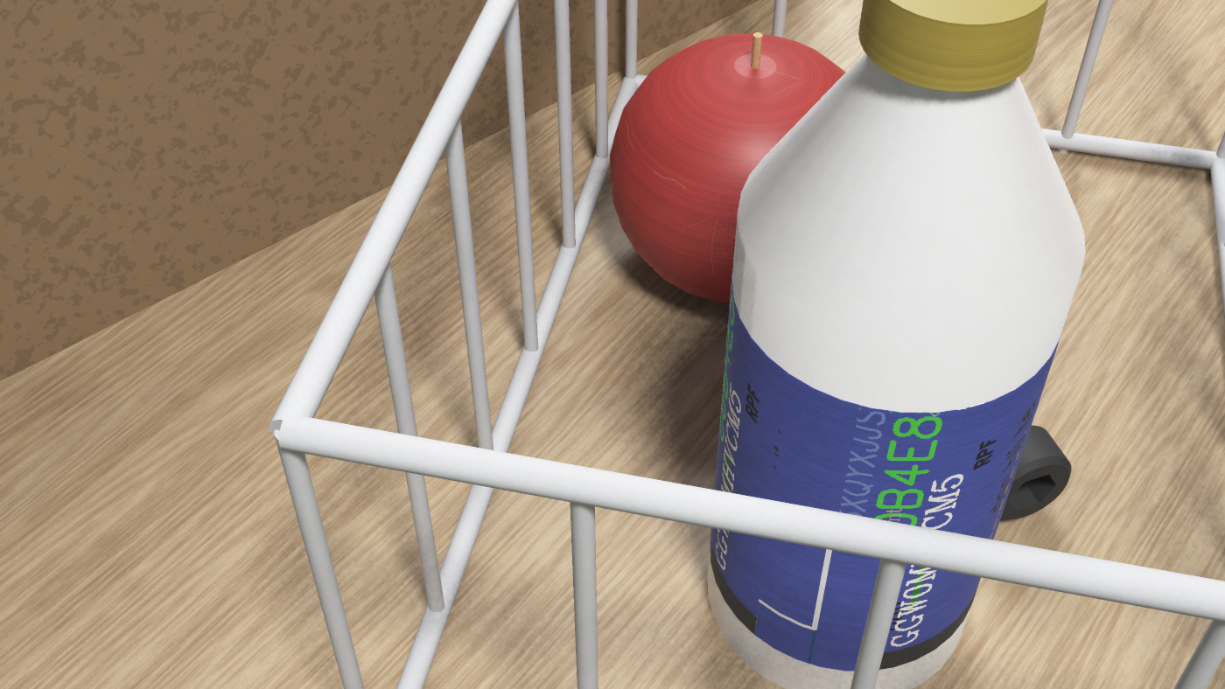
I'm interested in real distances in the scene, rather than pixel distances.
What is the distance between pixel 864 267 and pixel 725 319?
183 mm

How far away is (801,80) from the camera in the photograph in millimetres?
394

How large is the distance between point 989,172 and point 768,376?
6.0 centimetres

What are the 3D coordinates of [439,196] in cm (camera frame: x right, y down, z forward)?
(-5.7, -4.9, 47.2)

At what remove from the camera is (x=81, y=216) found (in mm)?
402

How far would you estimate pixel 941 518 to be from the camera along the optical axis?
292mm

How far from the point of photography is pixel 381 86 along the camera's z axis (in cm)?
44.8

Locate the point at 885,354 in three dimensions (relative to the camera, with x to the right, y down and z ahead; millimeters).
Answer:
(49, 2, 255)

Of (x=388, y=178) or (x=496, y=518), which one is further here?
(x=388, y=178)

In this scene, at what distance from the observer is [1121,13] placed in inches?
21.45

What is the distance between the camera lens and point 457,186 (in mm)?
311

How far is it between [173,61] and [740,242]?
198 mm

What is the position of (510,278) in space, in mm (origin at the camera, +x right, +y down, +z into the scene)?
(-32, -21, 445)

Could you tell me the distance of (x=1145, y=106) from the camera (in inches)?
19.88

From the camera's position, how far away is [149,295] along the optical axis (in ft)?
1.43

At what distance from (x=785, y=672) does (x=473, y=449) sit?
143 millimetres

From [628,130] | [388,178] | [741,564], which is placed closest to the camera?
[741,564]

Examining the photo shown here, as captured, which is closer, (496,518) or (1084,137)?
(496,518)

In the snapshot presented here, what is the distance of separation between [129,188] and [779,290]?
22.6 cm

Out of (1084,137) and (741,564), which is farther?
(1084,137)

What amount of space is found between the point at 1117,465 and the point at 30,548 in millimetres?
295

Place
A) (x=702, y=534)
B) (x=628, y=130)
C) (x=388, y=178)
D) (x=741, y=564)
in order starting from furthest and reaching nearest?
1. (x=388, y=178)
2. (x=628, y=130)
3. (x=702, y=534)
4. (x=741, y=564)

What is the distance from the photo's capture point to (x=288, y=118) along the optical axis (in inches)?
16.96
